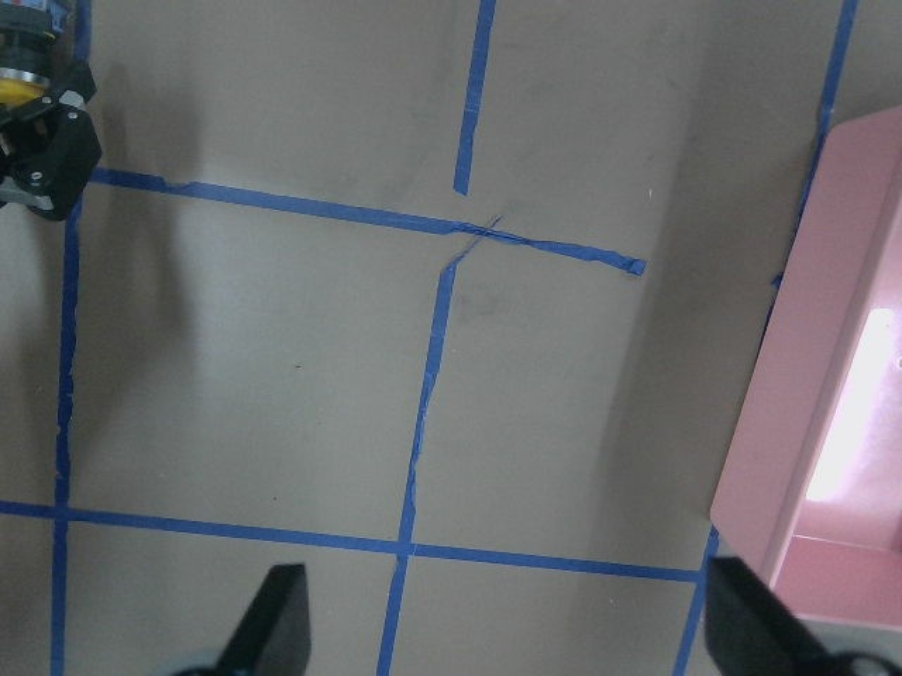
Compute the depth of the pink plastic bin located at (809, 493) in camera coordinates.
Roughly 0.499 meters.
